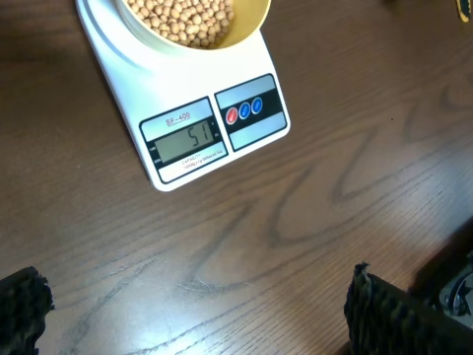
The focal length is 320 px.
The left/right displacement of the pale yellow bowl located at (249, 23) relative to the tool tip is 0.038 m right.
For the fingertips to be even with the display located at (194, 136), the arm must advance 0.192 m.
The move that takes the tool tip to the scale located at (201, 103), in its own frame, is 0.000 m right, 0.008 m up and 0.205 m forward.
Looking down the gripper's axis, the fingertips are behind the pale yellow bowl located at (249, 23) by 0.204 m.
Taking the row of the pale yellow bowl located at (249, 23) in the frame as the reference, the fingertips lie below it.
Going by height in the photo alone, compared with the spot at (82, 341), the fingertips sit higher.
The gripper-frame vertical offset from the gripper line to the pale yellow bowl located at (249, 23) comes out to 0.071 m up.
